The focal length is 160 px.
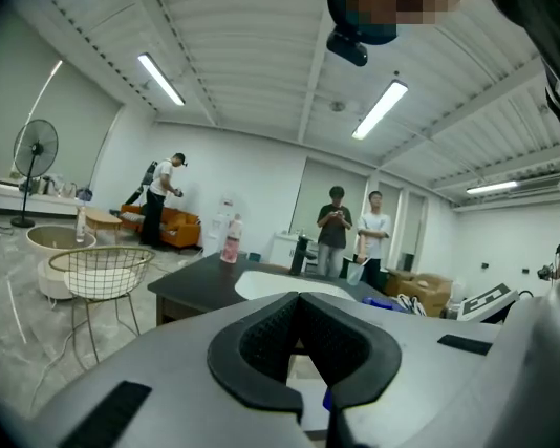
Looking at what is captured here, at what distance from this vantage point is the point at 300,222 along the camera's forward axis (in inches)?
124.79

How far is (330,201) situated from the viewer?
3.191 m

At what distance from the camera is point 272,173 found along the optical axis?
123.57 inches

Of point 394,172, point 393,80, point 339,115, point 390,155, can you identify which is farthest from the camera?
point 394,172

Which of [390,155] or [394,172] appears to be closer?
[390,155]

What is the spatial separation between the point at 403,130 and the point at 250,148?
2905 mm

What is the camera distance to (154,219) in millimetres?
2225

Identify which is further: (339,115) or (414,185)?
(414,185)

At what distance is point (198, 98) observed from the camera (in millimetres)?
2101

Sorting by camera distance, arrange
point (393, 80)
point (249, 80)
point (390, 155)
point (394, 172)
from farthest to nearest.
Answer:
point (394, 172), point (390, 155), point (249, 80), point (393, 80)

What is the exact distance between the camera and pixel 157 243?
2.417 m

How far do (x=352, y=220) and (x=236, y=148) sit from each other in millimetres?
2960

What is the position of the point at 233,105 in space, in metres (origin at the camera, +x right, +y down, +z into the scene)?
(-0.900, -2.176, 2.445)

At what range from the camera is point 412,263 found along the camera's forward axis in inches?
122.82

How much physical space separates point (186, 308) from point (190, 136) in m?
4.071

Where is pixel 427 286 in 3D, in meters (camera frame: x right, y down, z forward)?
(2.274, 1.033, 1.813)

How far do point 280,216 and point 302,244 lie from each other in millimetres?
2422

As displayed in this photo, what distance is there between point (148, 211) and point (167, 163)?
82.0 cm

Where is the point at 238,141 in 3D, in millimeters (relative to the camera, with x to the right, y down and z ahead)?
(-923, -1792, 3146)

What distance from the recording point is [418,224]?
3118 millimetres

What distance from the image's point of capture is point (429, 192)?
3.024m

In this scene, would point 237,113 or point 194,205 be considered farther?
point 194,205

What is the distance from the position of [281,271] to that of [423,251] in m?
4.146
